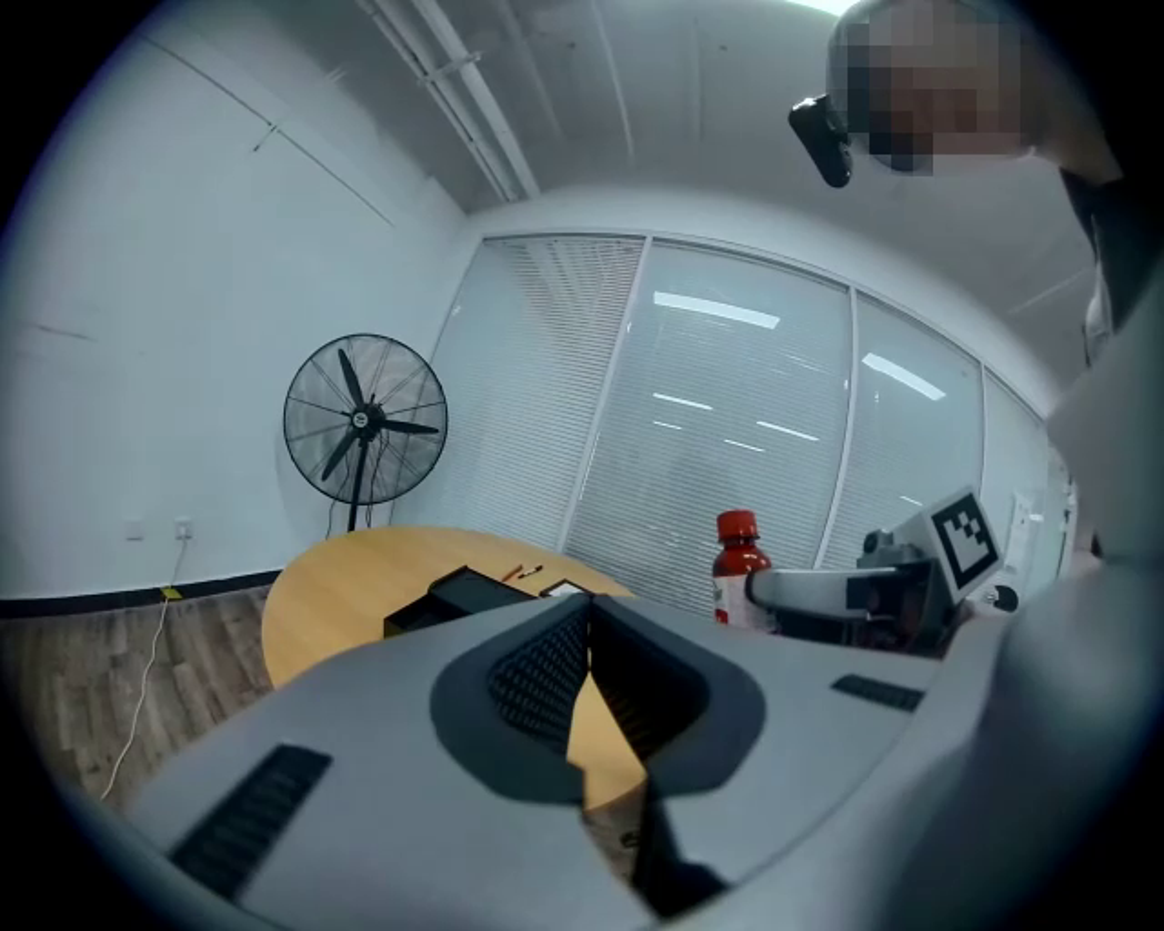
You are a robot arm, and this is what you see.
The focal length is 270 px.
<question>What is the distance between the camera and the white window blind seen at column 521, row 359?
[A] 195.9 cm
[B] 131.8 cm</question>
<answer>[B]</answer>
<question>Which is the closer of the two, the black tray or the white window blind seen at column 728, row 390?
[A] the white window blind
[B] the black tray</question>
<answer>[B]</answer>
